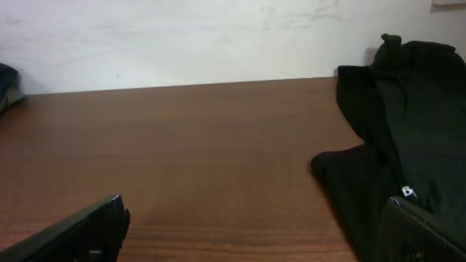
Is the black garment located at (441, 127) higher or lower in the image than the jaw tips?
Higher.
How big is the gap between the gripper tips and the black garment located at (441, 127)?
About 39.0 cm.
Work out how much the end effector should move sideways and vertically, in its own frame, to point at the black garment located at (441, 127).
26.1 cm to the right, then 11.2 cm down.
